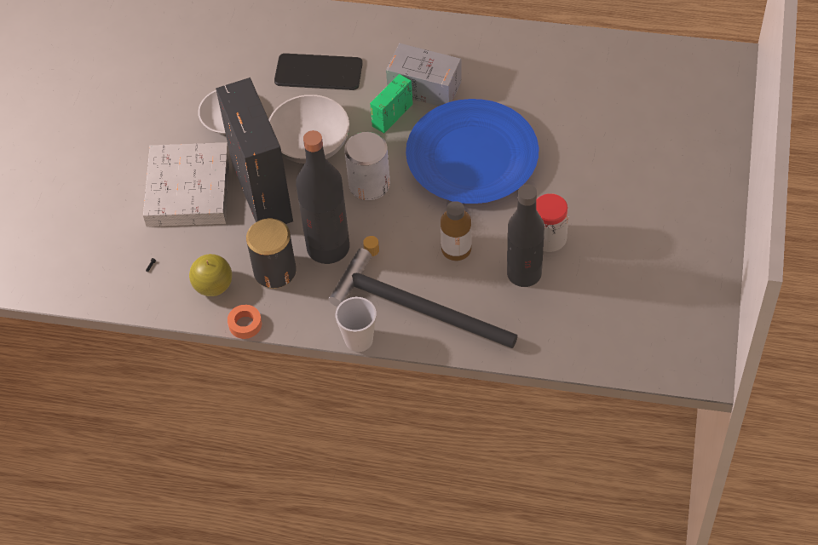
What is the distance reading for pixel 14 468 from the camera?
3433 mm

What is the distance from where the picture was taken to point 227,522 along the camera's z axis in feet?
10.966

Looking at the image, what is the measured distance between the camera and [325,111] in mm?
2897

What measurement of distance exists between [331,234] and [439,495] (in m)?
0.896

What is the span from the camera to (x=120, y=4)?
121.93 inches

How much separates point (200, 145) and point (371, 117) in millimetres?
317

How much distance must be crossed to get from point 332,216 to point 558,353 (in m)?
0.438

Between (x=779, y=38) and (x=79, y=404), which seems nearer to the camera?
(x=779, y=38)

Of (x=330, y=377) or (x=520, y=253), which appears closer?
(x=520, y=253)

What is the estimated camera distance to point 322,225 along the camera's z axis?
2.640m

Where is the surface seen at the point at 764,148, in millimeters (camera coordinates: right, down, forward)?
(575, -200, 2557)

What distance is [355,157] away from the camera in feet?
8.939

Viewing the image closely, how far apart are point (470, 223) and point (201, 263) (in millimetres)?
459

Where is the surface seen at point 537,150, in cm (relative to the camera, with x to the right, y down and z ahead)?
(22.9, -21.9, 282.9)

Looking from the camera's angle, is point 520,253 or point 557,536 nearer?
point 520,253

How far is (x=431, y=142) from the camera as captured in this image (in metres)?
2.866

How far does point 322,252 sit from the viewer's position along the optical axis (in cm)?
270.8
